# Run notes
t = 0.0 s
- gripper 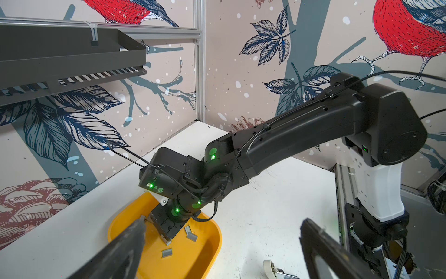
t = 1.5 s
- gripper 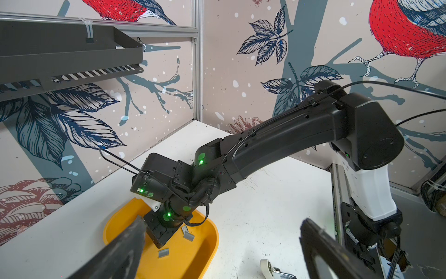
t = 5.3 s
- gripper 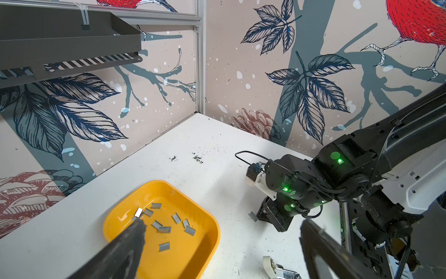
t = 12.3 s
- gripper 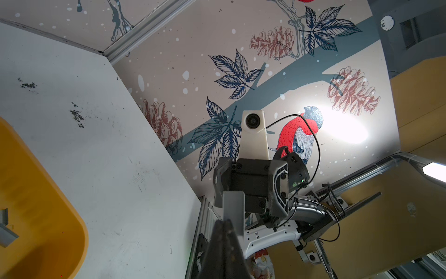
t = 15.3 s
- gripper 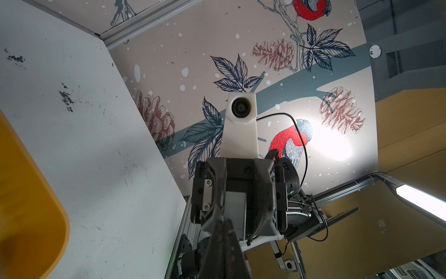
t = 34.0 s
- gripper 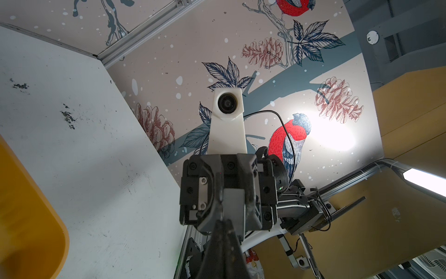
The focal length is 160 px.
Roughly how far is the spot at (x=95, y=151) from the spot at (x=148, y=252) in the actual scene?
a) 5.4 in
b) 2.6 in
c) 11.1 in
c) 11.1 in
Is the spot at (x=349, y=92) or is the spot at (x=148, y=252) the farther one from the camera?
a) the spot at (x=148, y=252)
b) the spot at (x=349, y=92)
b) the spot at (x=349, y=92)
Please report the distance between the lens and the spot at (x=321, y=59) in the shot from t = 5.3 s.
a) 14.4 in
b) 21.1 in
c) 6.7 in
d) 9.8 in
b) 21.1 in
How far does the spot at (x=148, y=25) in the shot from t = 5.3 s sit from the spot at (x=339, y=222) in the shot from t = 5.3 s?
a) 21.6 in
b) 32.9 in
b) 32.9 in
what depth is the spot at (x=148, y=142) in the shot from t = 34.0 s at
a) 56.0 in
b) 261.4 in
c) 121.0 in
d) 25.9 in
d) 25.9 in
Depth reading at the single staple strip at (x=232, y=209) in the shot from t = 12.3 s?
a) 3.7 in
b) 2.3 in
a) 3.7 in
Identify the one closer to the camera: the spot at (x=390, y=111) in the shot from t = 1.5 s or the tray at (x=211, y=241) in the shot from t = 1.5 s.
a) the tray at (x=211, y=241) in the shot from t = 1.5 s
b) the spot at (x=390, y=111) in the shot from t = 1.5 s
a) the tray at (x=211, y=241) in the shot from t = 1.5 s
